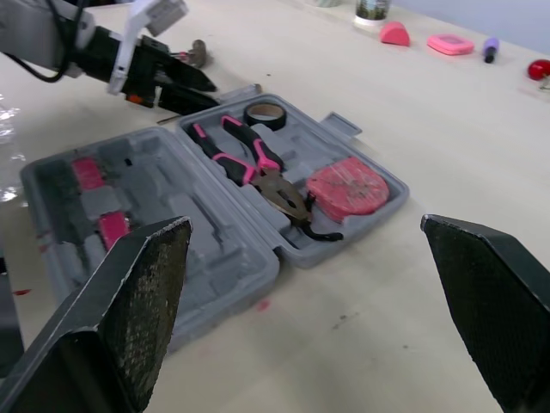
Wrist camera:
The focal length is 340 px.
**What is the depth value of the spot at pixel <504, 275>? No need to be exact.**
Depth: 7 cm.

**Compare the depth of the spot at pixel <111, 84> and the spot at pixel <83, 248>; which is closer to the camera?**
Closer: the spot at pixel <83, 248>

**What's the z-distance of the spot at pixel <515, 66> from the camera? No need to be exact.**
The camera is 49 cm from the spot at pixel <515, 66>.

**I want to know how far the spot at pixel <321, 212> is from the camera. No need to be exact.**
The camera is 25 cm from the spot at pixel <321, 212>.

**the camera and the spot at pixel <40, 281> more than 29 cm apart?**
No

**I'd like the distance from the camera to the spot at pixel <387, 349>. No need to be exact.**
Approximately 19 cm.

